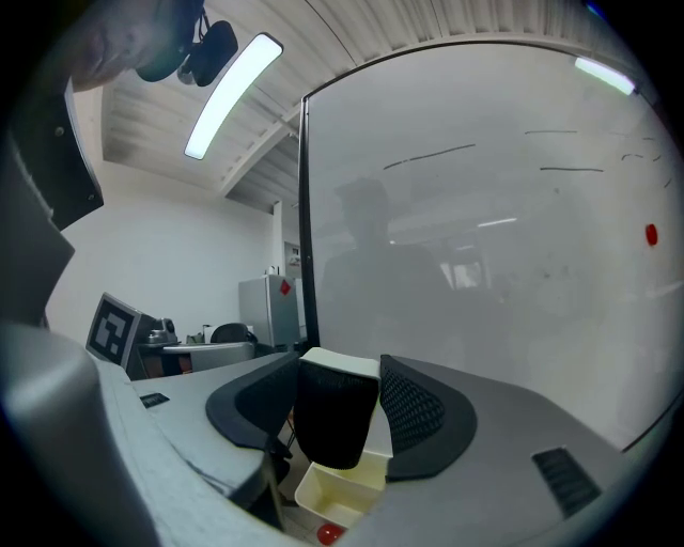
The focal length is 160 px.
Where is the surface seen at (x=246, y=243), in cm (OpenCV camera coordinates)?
(-160.9, -47.6, 245.8)

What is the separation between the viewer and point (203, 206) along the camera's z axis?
191.1cm

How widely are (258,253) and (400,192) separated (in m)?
2.874

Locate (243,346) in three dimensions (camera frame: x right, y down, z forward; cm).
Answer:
(-12.3, 9.4, 17.2)

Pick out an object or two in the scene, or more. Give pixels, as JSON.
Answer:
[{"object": "open cream plastic whiteboard box", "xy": [340, 488]}]

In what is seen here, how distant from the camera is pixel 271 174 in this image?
2305 mm

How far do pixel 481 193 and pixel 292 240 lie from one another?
10.432 feet

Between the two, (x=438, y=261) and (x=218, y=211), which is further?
(x=218, y=211)

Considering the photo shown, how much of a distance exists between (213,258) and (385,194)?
2.617 meters

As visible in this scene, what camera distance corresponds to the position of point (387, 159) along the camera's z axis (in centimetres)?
20.8

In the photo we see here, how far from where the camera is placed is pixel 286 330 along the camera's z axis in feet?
6.955

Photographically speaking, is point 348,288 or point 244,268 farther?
point 244,268

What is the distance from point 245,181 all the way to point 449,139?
10.125ft

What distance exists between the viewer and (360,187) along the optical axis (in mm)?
224

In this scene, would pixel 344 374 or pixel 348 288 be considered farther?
pixel 348 288

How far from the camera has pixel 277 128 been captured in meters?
1.366

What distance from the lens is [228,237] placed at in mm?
2206

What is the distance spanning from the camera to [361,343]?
0.661 feet
